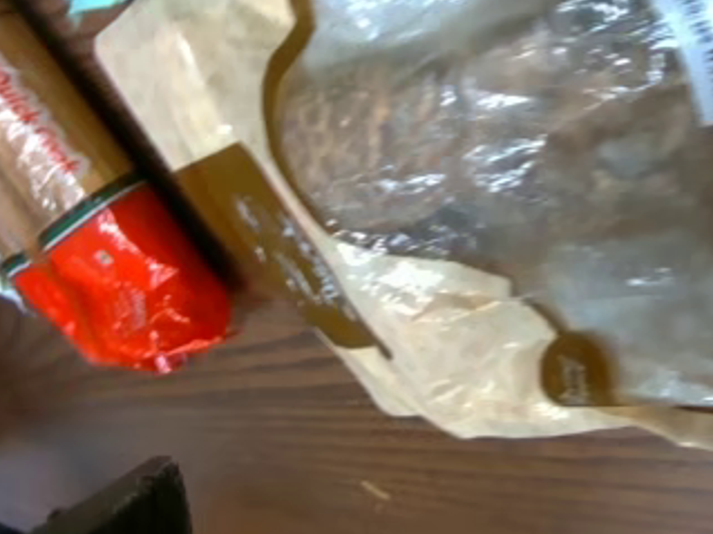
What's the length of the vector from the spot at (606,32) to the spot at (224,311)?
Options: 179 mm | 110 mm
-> 179 mm
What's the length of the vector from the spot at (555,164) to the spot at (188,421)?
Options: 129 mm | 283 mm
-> 283 mm
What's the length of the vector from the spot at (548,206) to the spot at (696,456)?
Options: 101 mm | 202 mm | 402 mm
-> 101 mm
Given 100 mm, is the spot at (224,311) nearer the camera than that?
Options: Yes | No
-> No
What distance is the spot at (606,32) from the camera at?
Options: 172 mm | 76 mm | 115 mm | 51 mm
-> 115 mm
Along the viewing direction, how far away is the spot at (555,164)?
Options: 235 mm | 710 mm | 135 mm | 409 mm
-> 135 mm
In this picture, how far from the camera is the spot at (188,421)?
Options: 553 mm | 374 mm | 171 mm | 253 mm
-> 374 mm
